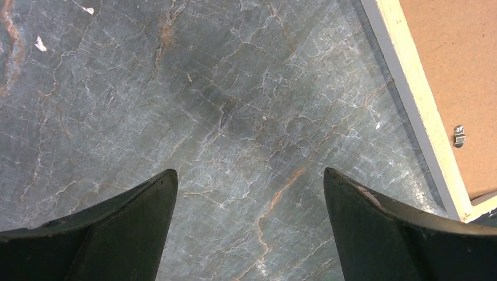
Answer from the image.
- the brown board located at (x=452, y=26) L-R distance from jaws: 16.0 centimetres to the right
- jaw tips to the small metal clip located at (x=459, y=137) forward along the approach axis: 6.9 centimetres
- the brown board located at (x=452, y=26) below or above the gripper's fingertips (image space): above
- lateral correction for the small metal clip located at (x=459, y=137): right
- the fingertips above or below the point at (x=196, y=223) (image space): above
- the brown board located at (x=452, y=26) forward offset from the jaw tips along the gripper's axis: 11.4 centimetres
